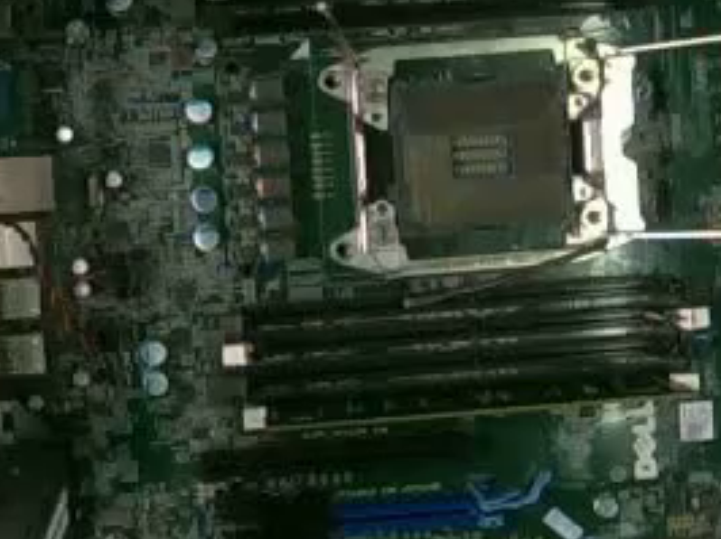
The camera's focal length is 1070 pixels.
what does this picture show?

a dim top-down view of a green computer motherboard with a big square processor socket, long dark memory slots and a blue expansion slot.

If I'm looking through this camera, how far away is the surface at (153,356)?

34.2 cm

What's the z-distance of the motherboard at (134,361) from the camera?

34.6 cm

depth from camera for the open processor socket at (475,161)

35.7 cm

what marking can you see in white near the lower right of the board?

there's a white dell logo printed sideways on it.

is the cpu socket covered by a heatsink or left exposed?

left exposed, no heatsink

